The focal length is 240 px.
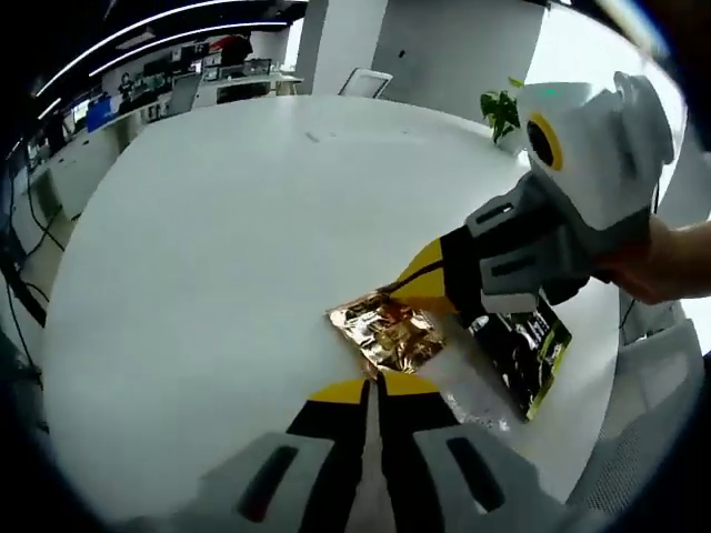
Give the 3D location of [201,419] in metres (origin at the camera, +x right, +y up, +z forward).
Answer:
(-0.091, -0.088, 0.090)

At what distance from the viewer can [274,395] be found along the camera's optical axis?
4.43 inches

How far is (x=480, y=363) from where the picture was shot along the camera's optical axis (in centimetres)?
14.4

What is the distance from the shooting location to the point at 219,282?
0.154m

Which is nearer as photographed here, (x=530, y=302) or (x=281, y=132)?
(x=530, y=302)

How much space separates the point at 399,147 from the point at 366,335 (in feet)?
1.265

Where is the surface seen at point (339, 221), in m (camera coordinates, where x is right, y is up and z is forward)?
(-0.020, 0.042, 0.222)

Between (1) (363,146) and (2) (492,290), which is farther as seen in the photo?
(1) (363,146)

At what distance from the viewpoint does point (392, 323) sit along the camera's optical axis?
0.157m

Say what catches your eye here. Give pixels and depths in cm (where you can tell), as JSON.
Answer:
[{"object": "potted plant", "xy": [502, 109], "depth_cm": 66.2}, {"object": "dark green packet", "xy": [523, 350], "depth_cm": 15.1}, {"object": "big round white table", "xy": [211, 222], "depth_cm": 19.3}, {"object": "crinkled gold foil sachet", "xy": [389, 333], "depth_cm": 15.1}, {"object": "clear plastic packet", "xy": [471, 394]}]

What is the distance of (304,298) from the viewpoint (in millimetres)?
160

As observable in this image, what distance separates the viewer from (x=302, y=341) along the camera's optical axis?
0.456 ft

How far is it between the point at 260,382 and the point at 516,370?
7.15 inches

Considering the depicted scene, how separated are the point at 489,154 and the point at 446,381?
69.8 centimetres

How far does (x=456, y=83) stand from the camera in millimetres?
1924

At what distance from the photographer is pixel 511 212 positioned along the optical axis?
121 mm

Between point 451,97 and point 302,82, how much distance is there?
1.761 metres

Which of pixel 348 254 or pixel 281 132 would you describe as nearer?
pixel 348 254
